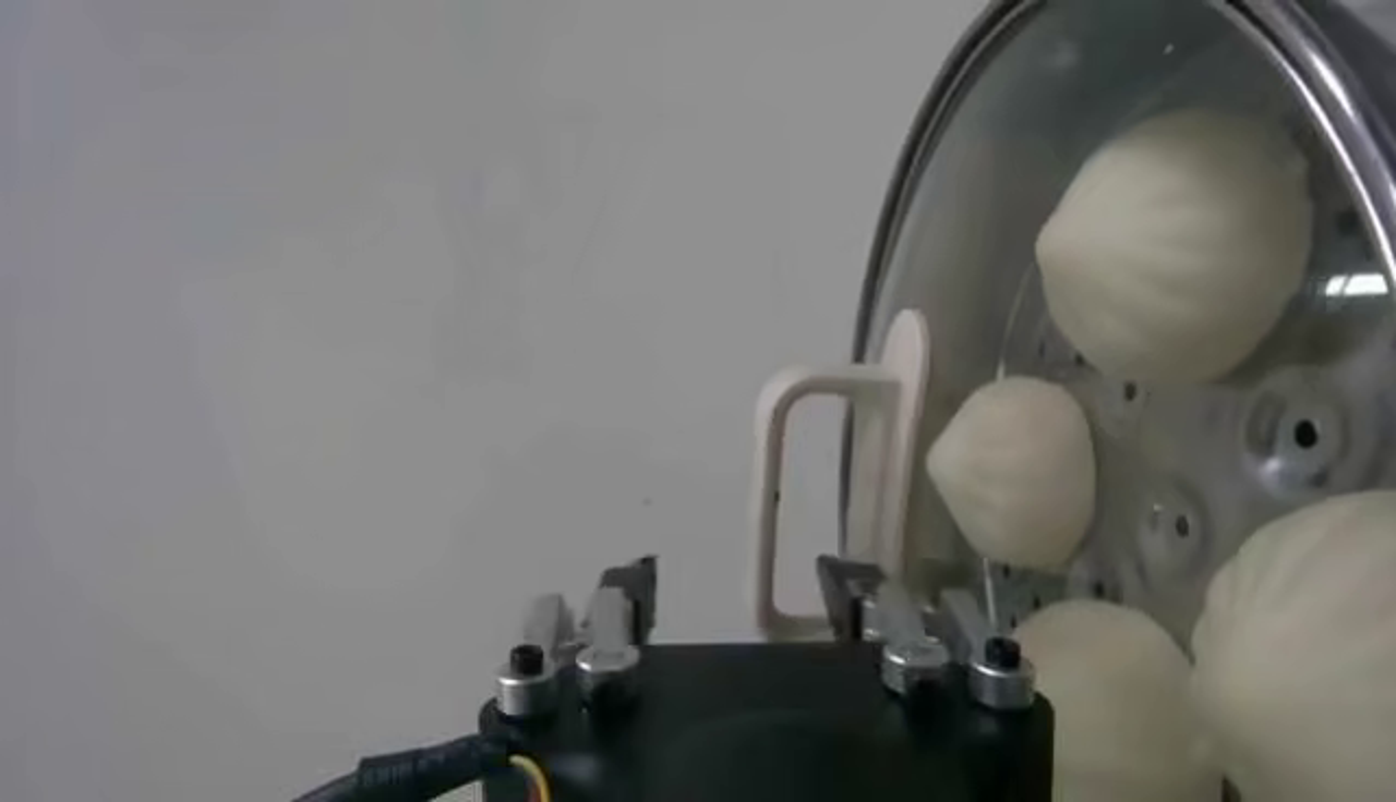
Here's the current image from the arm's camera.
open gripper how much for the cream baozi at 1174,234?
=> about 6.4 cm
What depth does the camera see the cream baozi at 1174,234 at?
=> about 18.7 cm
